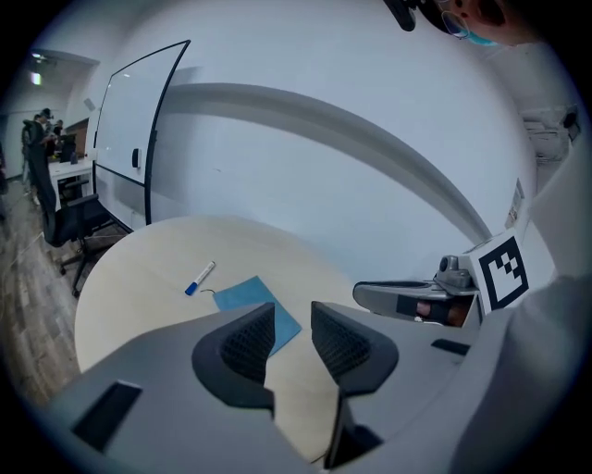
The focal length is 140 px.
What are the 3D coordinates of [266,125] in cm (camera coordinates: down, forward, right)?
(-66.8, 70.4, -17.5)

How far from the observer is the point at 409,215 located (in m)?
0.82

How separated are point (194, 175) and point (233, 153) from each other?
35.7 cm

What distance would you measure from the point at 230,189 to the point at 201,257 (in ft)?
1.90

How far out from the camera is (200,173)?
0.84 m

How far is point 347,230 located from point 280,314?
2.332ft

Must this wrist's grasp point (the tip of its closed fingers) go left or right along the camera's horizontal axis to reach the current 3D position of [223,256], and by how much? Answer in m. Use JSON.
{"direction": "left", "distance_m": 0.293}

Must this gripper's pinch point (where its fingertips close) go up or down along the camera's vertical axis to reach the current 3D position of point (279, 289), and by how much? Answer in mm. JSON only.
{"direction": "down", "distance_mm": 134}

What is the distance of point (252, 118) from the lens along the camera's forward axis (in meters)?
0.69

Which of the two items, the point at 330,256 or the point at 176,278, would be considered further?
the point at 330,256

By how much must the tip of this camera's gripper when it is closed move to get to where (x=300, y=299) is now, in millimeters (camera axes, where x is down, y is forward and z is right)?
(167, 349, 7)

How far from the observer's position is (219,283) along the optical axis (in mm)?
395

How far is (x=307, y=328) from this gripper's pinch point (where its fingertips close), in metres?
0.34

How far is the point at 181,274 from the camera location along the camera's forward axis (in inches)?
14.15

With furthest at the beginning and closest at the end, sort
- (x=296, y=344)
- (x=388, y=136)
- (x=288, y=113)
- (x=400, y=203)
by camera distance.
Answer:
(x=400, y=203) > (x=288, y=113) > (x=388, y=136) > (x=296, y=344)

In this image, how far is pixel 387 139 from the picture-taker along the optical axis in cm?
61.1

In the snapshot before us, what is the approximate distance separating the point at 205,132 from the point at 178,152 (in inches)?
11.18

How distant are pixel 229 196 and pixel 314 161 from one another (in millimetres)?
603

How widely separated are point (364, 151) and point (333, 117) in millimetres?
272

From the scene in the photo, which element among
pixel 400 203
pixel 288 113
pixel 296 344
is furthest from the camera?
pixel 400 203

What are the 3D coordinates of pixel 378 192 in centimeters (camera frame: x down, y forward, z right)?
(-28.1, 79.3, 52.8)

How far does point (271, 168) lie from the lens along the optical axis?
0.80m

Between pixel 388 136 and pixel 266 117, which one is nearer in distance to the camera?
pixel 388 136

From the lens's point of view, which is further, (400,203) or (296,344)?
(400,203)

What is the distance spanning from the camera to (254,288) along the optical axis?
42.6 cm

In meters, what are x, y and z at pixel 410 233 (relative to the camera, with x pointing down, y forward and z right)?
(-0.017, 0.870, 0.851)

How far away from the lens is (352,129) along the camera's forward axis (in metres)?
0.67
